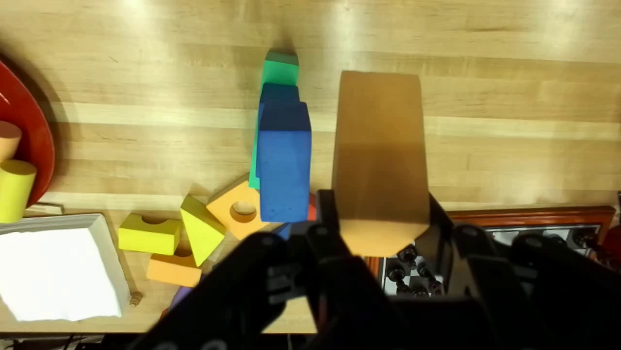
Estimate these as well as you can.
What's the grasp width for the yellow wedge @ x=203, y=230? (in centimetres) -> Something like 4.8 cm.
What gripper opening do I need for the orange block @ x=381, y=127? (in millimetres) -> 41 mm
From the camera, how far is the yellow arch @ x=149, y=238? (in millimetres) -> 492 mm, roughly.
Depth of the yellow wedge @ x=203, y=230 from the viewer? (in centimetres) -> About 48.9 cm.
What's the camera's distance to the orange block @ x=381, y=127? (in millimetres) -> I'd estimate 164 mm.
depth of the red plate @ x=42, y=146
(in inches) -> 17.7 in from the camera.
